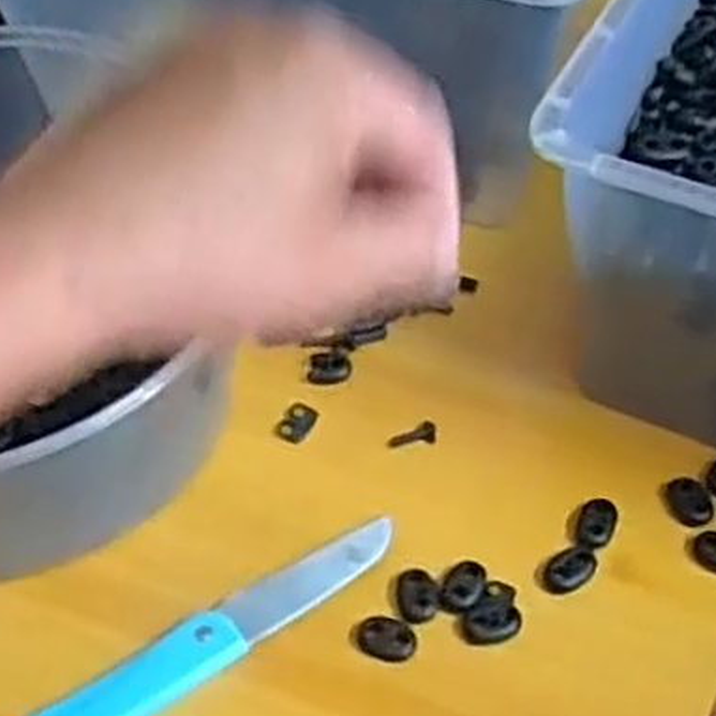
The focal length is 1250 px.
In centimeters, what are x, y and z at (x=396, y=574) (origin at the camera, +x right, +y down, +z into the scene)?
(1.4, 8.1, 46.4)

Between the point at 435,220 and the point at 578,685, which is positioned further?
the point at 578,685

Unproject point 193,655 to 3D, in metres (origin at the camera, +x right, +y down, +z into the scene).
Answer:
(-0.058, 0.105, 0.440)

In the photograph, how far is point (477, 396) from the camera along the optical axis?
0.524 metres

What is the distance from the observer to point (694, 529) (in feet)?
1.563

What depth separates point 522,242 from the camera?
586 mm

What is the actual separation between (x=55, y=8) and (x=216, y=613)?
1.071ft

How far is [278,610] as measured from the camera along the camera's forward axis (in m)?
0.455

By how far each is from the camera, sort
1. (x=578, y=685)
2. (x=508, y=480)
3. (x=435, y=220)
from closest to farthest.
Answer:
(x=435, y=220)
(x=578, y=685)
(x=508, y=480)

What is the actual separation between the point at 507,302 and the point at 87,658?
0.772 feet

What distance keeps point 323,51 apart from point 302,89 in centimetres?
1.3

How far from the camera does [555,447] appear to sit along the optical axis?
0.506m

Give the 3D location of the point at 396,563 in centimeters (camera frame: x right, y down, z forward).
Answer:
(1.4, 7.7, 46.7)

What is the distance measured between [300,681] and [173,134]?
224 mm

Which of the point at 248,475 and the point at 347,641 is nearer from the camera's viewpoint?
the point at 347,641

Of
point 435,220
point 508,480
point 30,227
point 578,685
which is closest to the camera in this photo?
point 30,227

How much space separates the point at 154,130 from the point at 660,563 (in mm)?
272

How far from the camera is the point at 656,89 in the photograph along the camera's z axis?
0.512 metres

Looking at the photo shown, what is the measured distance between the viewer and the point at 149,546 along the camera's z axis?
1.575ft

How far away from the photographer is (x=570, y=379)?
0.525 metres

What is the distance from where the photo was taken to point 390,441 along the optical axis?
509 mm

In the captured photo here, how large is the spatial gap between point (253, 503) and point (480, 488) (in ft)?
0.295

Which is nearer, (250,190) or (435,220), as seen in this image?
(250,190)
